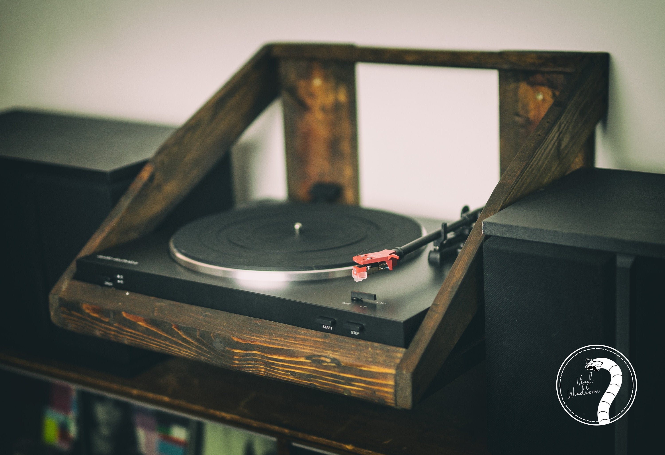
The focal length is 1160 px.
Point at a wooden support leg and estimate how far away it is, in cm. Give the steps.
Location: (320, 126)
Opposite edges: (314, 60), (340, 202)
Apparent span = sqrt((340 - 314)^2 + (202 - 60)^2) = 144 px
True span: about 19.1 cm
Depth = focal length * true span / apparent span = 1160 * 19.1 / 144 = 153.9 cm
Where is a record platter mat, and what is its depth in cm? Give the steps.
Location: (288, 239)
Opposite edges: (171, 249), (422, 229)
Apparent span = sqrt((422 - 171)^2 + (249 - 229)^2) = 252 px
True span: about 28.3 cm
Depth = focal length * true span / apparent span = 1160 * 28.3 / 252 = 130.3 cm
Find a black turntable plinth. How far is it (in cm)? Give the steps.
Location: (282, 268)
Opposite edges: (78, 260), (442, 279)
Apparent span = sqrt((442 - 78)^2 + (279 - 260)^2) = 364 px
True span: about 38.9 cm
Depth = focal length * true span / apparent span = 1160 * 38.9 / 364 = 124.0 cm
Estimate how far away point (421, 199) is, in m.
1.484
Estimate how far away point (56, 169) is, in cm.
141.4
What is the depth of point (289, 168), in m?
1.573
